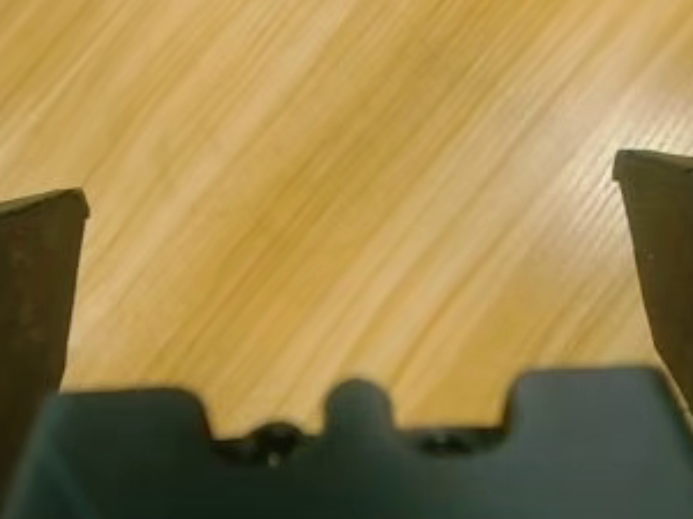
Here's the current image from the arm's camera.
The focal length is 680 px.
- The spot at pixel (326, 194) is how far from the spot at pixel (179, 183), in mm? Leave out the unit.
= 68
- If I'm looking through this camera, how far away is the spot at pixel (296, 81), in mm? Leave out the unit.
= 310
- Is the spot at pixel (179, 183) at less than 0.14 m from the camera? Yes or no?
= no
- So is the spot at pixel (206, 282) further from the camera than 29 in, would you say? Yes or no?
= no
